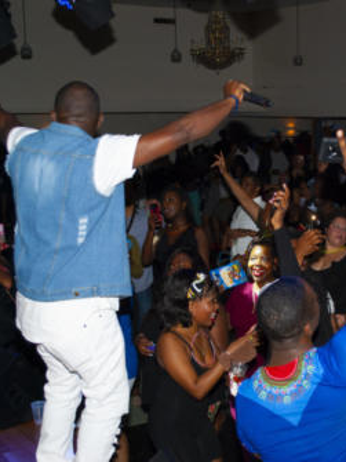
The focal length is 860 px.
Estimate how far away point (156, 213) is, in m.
5.89
